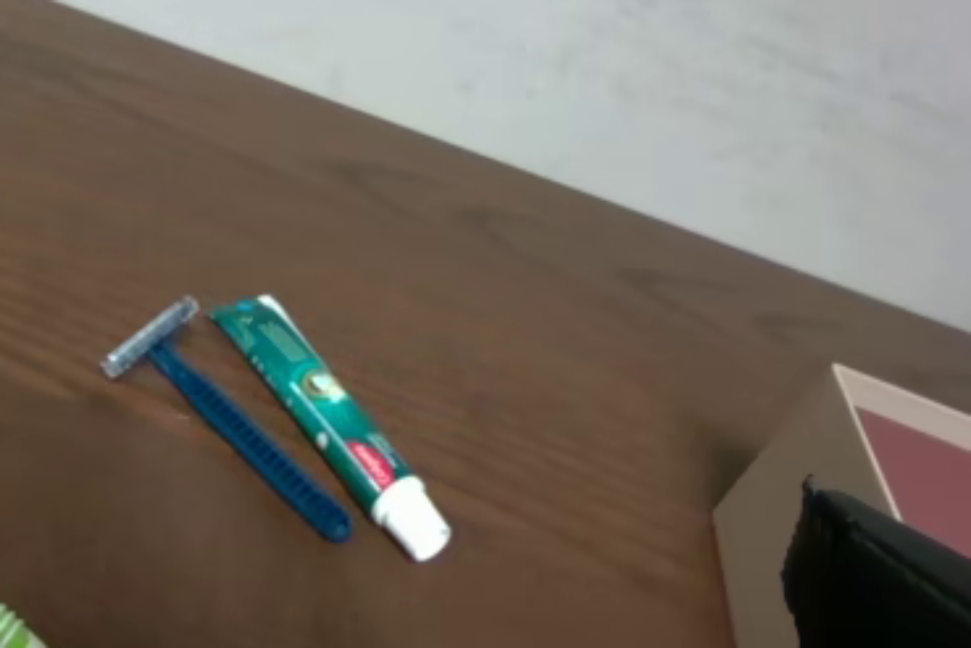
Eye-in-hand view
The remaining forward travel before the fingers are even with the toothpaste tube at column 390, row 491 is 16 centimetres.
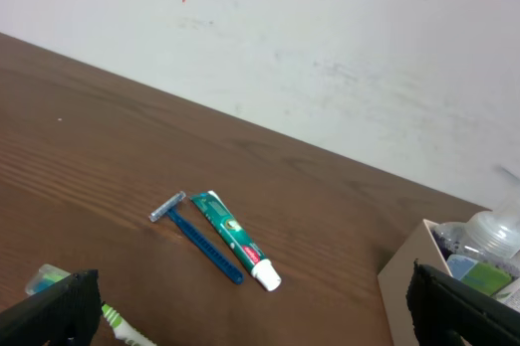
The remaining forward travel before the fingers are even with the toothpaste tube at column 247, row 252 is 18 centimetres.
